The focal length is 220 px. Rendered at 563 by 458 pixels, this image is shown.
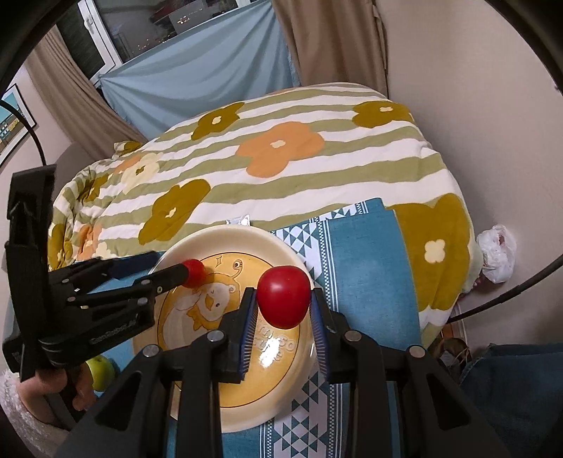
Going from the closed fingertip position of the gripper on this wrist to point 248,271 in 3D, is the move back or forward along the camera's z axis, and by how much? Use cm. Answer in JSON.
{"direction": "forward", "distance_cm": 8.9}

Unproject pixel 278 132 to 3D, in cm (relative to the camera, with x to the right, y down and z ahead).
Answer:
(-1.3, -38.2, 69.3)

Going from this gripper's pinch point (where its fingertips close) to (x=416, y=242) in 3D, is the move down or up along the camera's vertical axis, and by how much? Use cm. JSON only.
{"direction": "up", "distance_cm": 3.4}

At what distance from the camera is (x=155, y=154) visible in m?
0.90

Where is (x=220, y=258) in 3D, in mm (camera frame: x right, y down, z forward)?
(-70, 19, 235)

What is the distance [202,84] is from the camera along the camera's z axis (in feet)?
3.45

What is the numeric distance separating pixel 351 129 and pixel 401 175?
0.881 feet

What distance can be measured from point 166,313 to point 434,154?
662 millimetres

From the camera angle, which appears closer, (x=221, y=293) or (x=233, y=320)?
(x=233, y=320)

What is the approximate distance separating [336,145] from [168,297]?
58.6cm

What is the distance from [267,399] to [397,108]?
0.89 metres

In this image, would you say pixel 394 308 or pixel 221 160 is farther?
pixel 221 160

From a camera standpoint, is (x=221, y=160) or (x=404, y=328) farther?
(x=221, y=160)

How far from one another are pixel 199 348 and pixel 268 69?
1.46 metres

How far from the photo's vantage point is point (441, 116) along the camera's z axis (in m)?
0.55

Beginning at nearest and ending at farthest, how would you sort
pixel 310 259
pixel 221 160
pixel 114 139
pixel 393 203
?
pixel 310 259 → pixel 393 203 → pixel 221 160 → pixel 114 139

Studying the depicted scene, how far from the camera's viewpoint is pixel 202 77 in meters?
1.01

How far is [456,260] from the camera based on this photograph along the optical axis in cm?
32.9

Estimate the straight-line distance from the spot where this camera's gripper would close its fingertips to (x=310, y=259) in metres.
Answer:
0.09

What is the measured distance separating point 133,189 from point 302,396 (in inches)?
40.60

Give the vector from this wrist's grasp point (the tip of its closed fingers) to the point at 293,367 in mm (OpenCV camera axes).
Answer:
(8, 65, 23)

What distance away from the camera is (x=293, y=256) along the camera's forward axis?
7.20 inches

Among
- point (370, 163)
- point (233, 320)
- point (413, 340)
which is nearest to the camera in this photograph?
point (233, 320)

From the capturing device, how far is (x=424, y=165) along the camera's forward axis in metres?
0.44

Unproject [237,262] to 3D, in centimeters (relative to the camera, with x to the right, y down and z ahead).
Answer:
(-4.8, 2.3, 22.7)

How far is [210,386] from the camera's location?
0.162ft

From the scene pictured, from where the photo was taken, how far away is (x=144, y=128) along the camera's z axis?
4.009 ft
